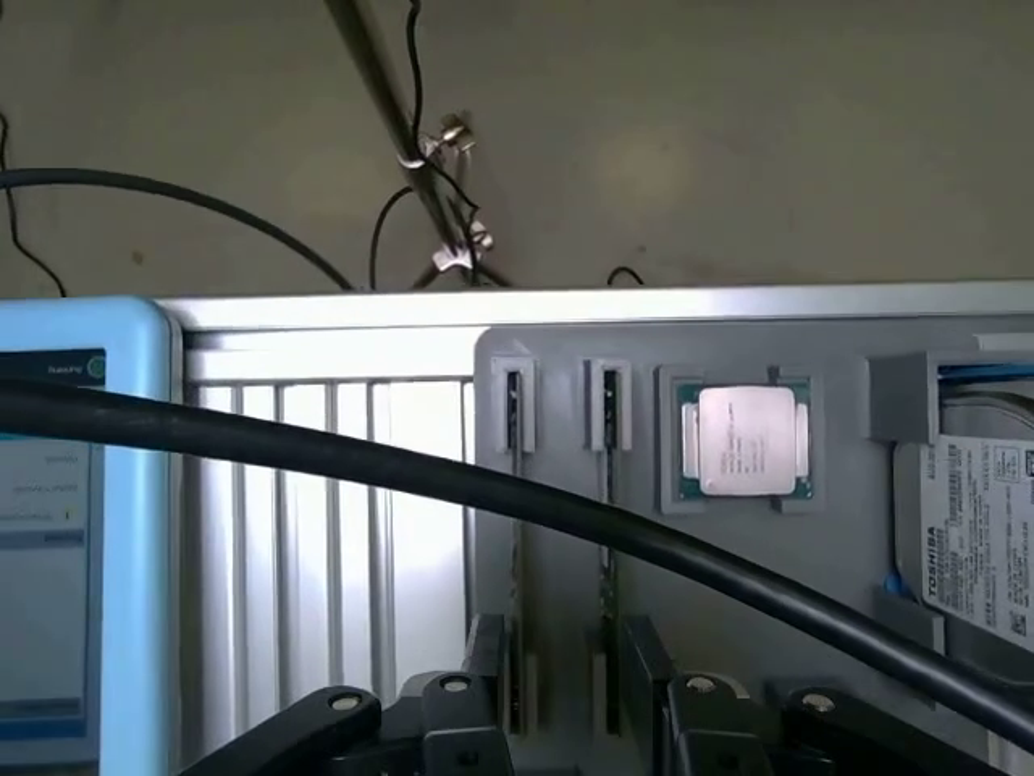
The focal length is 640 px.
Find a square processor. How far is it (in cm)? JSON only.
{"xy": [745, 432], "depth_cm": 24.5}
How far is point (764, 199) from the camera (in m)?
1.145
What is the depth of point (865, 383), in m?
0.259
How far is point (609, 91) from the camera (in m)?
1.154
